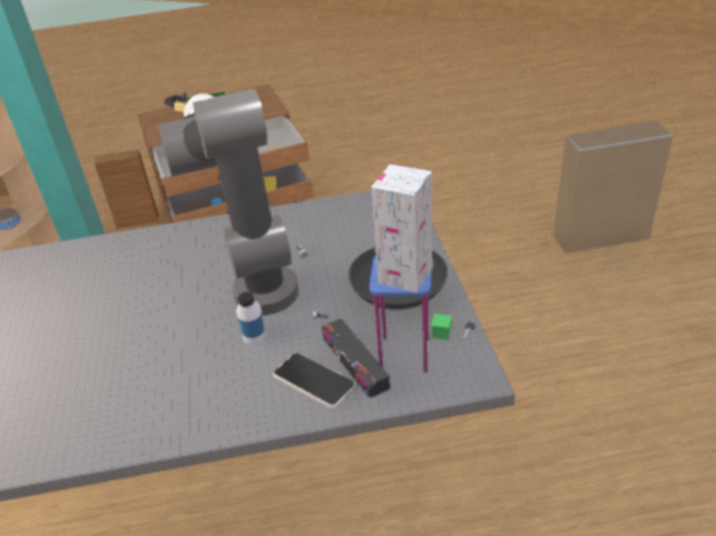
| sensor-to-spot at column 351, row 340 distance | 1.30m |
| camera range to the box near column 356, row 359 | 1.26m |
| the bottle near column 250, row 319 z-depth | 1.32m |
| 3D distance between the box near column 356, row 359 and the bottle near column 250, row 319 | 0.22m |
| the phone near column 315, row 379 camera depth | 1.26m |
